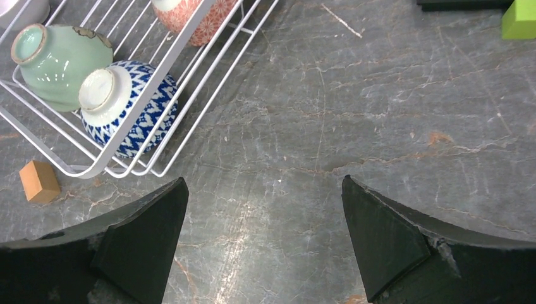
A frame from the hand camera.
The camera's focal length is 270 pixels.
With respect to the gripper tips, the lateral displacement of the green block is 0.221 m right.
The distance separating the blue-and-white bowl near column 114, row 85 from the fingertips is 0.209 m.
Counting only the direction the gripper points, the green block is ahead of the jaw tips by 0.159 m.
